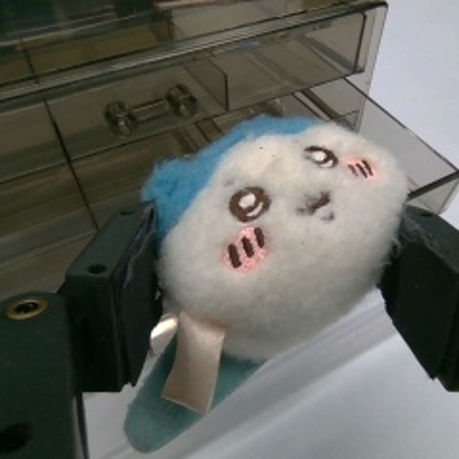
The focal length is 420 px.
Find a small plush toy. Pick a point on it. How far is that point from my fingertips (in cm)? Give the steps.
Where the fingertips would meet: at (280, 257), depth ≈ 11.4 cm
Small plush toy: at (280, 203), depth ≈ 7.5 cm
Ahead = object depth − fingertip depth = 7.5 − 11.4 = -3.9 cm
Right of the fingertips ≈ -0.3 cm
Down from the fingertips ≈ -1.2 cm
Total distance = √(ahead² + right² + down²) = √((-3.9)² + (-0.3)² + (-1.2)²) = 4.1 cm
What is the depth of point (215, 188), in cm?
7.9
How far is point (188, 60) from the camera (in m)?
0.161
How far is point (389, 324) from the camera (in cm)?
19.3
